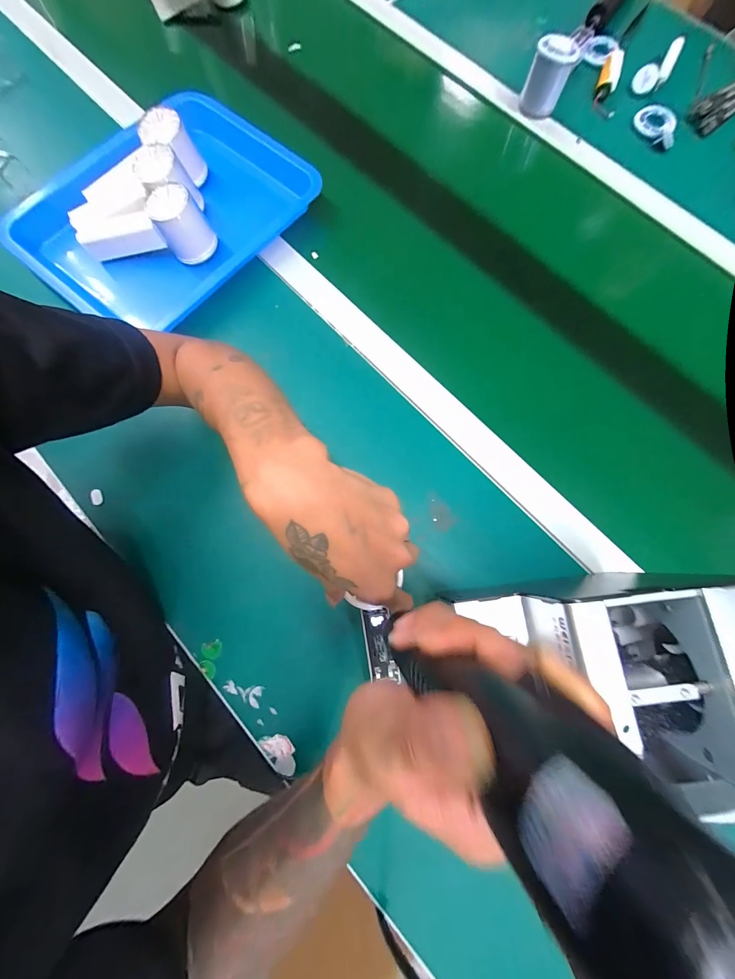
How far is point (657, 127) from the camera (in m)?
0.485
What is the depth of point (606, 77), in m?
0.488
